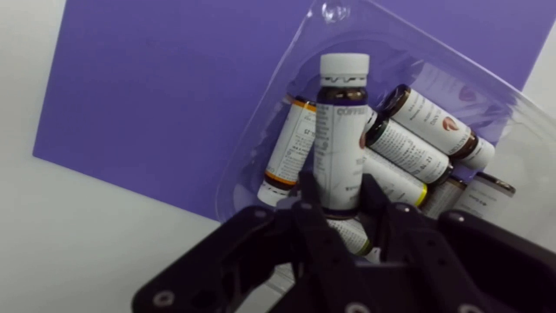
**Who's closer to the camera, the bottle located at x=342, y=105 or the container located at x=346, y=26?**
Pretty sure it's the bottle.

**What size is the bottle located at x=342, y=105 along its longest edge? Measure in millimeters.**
Around 77 millimeters long.

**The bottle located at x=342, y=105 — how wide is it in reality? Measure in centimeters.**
Approximately 2.1 centimeters.

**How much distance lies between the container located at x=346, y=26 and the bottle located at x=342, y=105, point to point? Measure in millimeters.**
Roughly 109 millimeters in a straight line.

